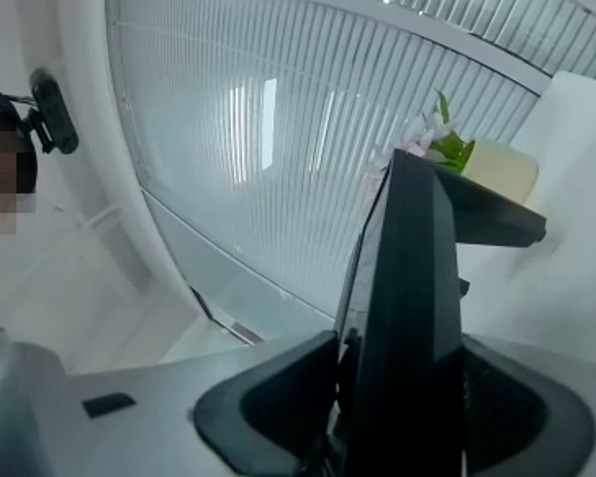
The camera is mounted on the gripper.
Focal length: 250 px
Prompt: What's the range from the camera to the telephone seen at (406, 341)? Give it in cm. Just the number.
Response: 8.3

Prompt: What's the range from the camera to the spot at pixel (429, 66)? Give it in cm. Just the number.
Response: 31.7

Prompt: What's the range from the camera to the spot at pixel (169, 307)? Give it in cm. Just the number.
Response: 315.0

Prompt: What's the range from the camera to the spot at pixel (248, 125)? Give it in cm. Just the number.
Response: 65.9

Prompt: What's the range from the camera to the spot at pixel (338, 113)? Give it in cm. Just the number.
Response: 48.3

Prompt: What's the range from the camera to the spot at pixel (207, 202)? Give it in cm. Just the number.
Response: 106.1

